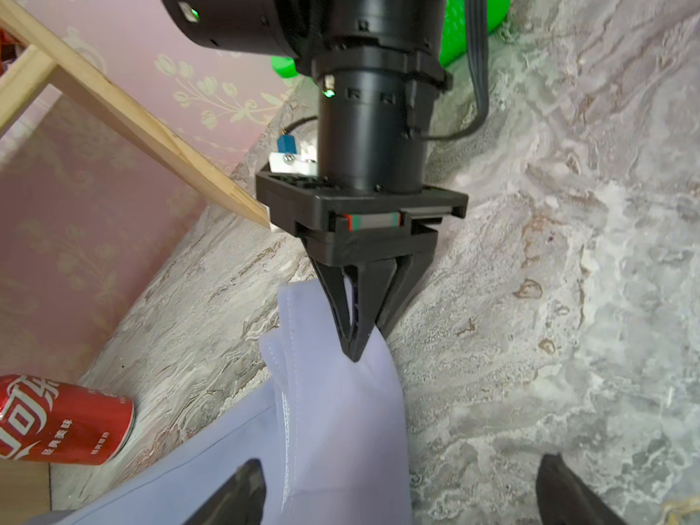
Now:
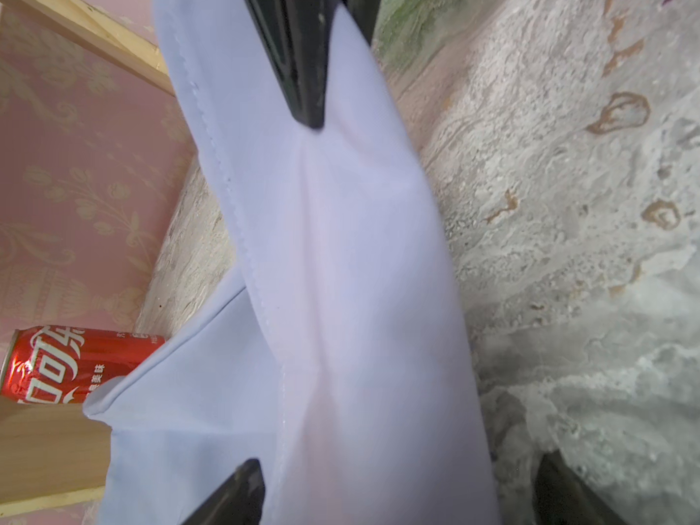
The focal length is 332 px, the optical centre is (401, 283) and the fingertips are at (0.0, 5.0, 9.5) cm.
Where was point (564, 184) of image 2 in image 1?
[501, 321]
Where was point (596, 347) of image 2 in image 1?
[516, 415]
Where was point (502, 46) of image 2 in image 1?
[468, 234]
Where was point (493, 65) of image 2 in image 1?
[462, 242]
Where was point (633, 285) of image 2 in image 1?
[534, 381]
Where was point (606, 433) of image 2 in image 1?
[521, 464]
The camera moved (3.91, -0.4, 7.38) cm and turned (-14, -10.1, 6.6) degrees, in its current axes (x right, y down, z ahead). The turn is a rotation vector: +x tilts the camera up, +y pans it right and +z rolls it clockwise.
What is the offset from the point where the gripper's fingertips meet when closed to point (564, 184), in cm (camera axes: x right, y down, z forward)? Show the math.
Same point in image 1: (501, 321)
Lens distortion: small, but non-square pixels can throw off triangulation
Depth by eye ~ 11.0 cm
Right of the camera ~ 5.4 cm
Down from the camera ~ -3.1 cm
From the fingertips = (right, down, depth) - fingertips = (5.4, -3.1, 11.0) - (0.0, 5.0, 9.5) = (5.4, -8.1, 1.5) cm
If I closed now, would that point be between the fingertips? no
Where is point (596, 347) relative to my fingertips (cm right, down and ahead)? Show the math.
Same point in image 1: (516, 415)
Lens distortion: small, but non-square pixels can throw off triangulation
Depth by eye ~ 9.5 cm
Right of the camera = (x - centre x) * depth / focal length = (596 - 401) * 9.5 / 332 = 5.6 cm
Down from the camera = (y - centre y) * depth / focal length = (347 - 283) * 9.5 / 332 = 1.8 cm
From the fingertips = (right, down, depth) - fingertips = (5.6, 1.8, 9.5) - (0.0, 5.0, 9.5) = (5.6, -3.2, 0.0) cm
If I closed now, would that point be between the fingertips? no
